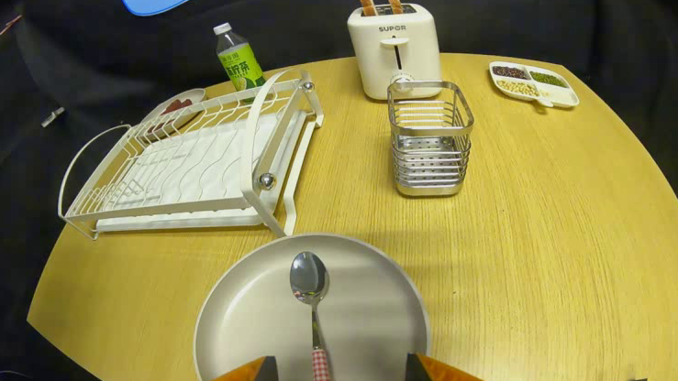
**What's the spatial distance between the toaster at [394, 48] and the green-labelled bottle at [238, 57]? Answer in a sentence.**
My estimate is 259 mm.

**What distance separates the toaster at [394, 48] from the camera? Tell me briefly.**
Close to 356 mm.

**Give the depth of the plate at [260, 313] relative to the camera. Answer in a sentence.**
It's roughly 226 mm from the lens.

**Tell me if the dish rack at [197, 163] is beyond 870 mm from the camera. (Y/N)**
N.

**What distance separates the green-labelled bottle at [238, 57] from the camera? Answer in a sentence.**
It's 447 mm away.

**Let me check the distance from the dish rack at [197, 163] to the spot at [501, 201]. Answer in a sentence.**
It's about 412 mm.

**So how far away from us is the bench at [553, 269] in this picture? Answer in a sentence.**
I'd estimate 202 mm.

